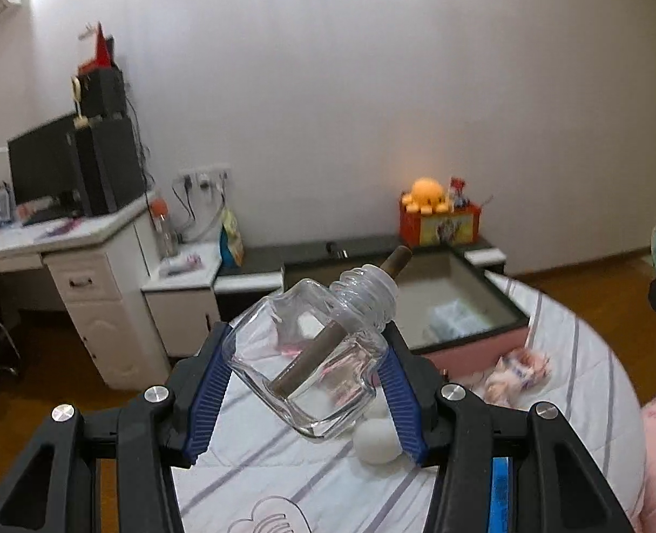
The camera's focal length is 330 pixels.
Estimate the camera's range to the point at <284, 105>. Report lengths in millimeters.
1251 mm
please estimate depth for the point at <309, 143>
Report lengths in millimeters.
1332 mm
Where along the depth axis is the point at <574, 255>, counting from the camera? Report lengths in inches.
67.9 in
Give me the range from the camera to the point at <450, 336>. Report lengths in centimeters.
37.2 cm
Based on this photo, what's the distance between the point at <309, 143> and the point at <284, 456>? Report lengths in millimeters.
1269 mm
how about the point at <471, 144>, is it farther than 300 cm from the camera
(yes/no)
No
